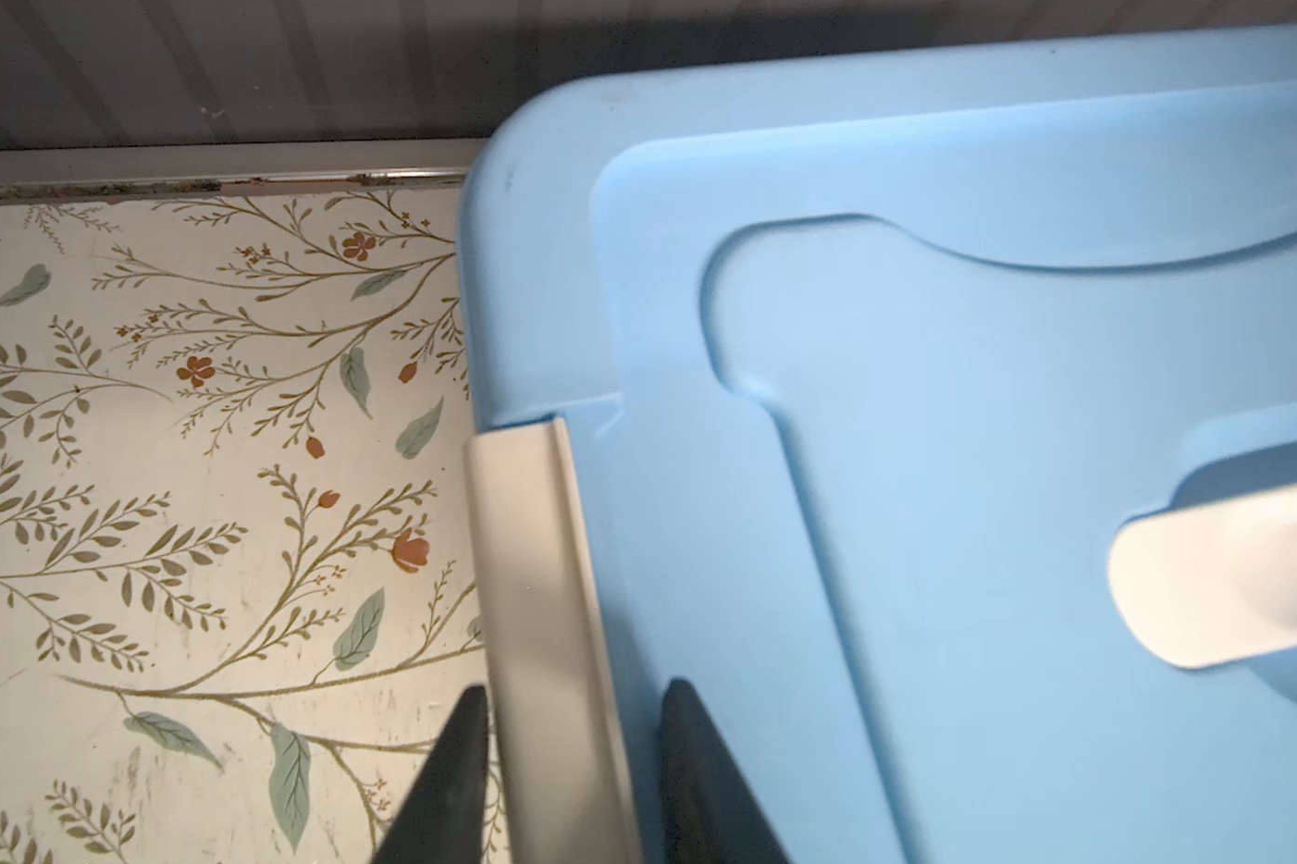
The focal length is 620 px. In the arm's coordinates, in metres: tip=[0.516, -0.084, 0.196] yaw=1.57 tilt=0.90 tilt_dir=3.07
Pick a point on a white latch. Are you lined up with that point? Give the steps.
White latch: pixel (528, 540)
Where the gripper would land if lowered vertically: (567, 723)
Gap right in the image ≈ -0.007 m
Gap up in the image ≈ 0.024 m
Image right, in the arm's axes = (cos(yaw), sin(yaw)) = (cos(1.57), sin(1.57)) = (0.001, 1.000)
Image up, in the arm's axes = (-sin(yaw), cos(yaw)) = (-1.000, 0.001)
Move = gap right * image right + gap up * image up = -0.007 * (0.001, 1.000) + 0.024 * (-1.000, 0.001) = (-0.024, -0.007) m
Target = tip + move = (0.516, -0.084) + (-0.024, -0.007) = (0.492, -0.091) m
Length of the move = sqrt((-0.024)^2 + (-0.007)^2) = 0.025 m
Lined up (within 0.02 m)? 0.025 >= 0.02, so no
